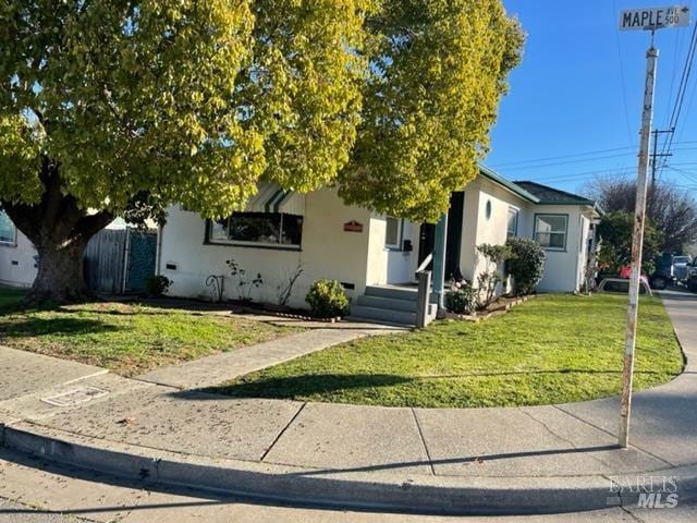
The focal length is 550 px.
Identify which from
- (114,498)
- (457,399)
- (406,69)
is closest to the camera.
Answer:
(114,498)

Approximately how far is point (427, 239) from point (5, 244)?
578 inches

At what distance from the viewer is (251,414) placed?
203 inches

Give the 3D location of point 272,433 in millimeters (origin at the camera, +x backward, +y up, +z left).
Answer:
(-4738, -1483, 655)

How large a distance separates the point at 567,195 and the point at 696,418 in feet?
53.9

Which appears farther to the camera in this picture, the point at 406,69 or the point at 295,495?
the point at 406,69

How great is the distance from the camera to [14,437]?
4.68 m

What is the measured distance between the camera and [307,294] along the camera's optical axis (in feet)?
37.2

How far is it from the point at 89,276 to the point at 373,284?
9.84m

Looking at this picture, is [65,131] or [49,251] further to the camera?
[49,251]

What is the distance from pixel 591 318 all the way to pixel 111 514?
11.4 meters

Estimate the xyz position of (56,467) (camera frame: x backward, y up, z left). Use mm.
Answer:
(-4340, -1635, 2316)

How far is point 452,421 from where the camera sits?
5.12 meters

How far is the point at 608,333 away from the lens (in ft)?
33.5

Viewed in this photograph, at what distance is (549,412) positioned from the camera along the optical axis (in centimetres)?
545

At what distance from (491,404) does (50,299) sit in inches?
335

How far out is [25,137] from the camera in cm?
746

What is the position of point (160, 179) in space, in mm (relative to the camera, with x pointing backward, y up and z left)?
(-6570, 986, 2253)

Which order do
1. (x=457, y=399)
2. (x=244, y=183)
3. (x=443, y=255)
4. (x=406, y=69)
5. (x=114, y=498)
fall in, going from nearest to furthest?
(x=114, y=498), (x=457, y=399), (x=244, y=183), (x=406, y=69), (x=443, y=255)

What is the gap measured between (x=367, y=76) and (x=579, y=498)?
6.96 m

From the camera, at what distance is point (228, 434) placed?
469cm

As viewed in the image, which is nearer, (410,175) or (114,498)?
(114,498)

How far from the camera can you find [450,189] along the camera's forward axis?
10.4 meters
